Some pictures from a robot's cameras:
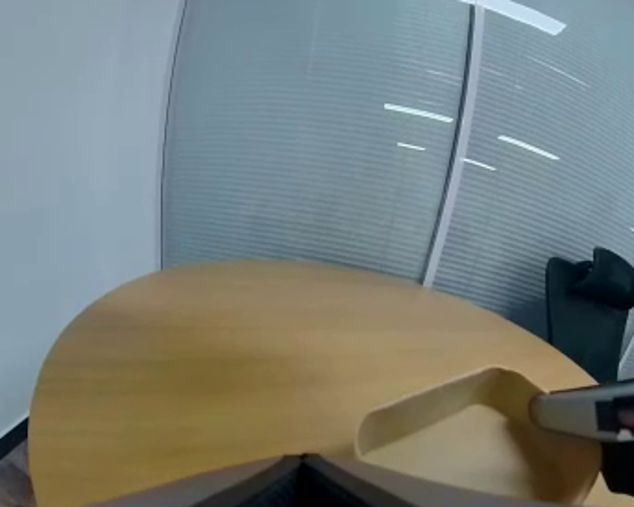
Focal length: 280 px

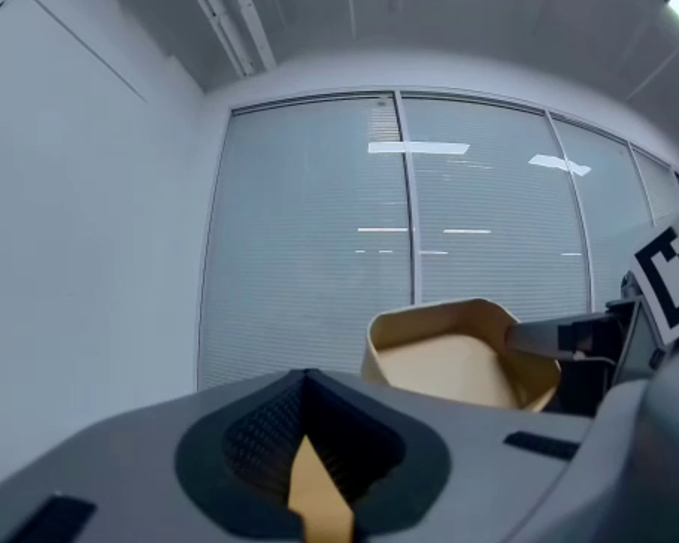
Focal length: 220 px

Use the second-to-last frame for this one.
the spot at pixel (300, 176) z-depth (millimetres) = 946
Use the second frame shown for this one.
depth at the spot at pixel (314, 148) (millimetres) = 1073
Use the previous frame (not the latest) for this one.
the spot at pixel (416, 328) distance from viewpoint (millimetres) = 480
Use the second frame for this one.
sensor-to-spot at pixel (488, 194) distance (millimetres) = 1021
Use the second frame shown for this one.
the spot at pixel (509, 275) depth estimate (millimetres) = 972
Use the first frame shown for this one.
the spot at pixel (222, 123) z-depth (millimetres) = 941
